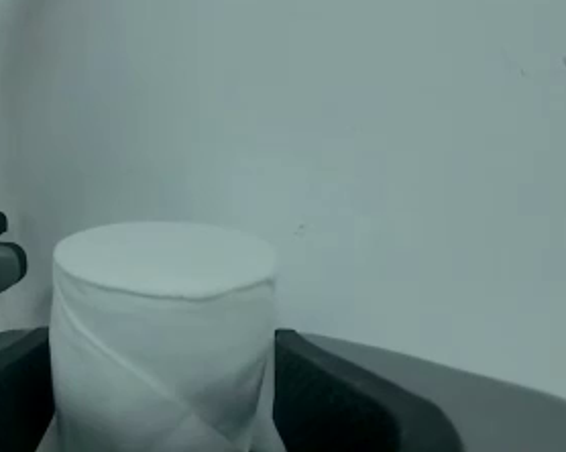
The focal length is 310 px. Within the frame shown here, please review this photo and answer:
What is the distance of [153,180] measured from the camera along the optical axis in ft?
0.478

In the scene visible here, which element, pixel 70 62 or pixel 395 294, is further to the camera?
pixel 70 62

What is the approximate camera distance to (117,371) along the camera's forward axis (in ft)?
0.201

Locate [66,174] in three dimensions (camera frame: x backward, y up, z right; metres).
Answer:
(-0.169, 0.033, -0.144)

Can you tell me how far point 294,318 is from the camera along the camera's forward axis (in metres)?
0.133

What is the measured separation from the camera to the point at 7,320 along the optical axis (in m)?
0.226

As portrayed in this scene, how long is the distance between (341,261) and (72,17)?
227 mm

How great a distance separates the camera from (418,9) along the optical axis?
0.327 feet

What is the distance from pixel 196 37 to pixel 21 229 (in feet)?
0.726

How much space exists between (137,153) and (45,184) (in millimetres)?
103

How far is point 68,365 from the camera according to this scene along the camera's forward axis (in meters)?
0.060

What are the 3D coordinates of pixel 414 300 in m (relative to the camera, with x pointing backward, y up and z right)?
(-0.118, -0.027, 0.048)

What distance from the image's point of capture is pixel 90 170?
0.160 m

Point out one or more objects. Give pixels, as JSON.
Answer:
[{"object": "roll", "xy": [161, 414]}]

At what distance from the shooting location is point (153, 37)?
0.133 m

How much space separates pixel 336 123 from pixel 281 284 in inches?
2.64

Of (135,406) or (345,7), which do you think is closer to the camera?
(135,406)

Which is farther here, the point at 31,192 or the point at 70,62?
the point at 31,192
